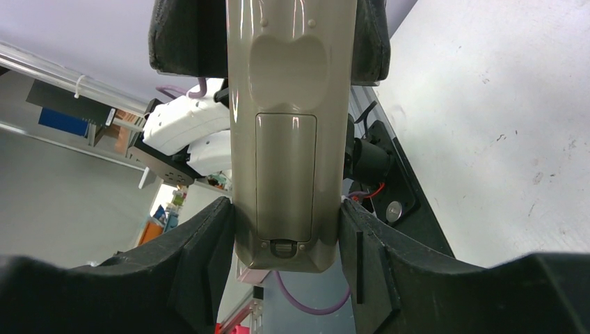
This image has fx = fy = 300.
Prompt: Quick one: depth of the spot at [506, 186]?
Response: It's about 0.294 metres away.

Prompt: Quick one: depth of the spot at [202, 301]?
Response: It's about 0.095 metres away.

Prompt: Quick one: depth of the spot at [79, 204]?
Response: It's about 2.970 metres away.

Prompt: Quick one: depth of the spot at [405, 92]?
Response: It's about 0.499 metres away.

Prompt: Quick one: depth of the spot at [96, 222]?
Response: It's about 2.965 metres away.

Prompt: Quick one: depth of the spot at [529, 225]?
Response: It's about 0.264 metres away.

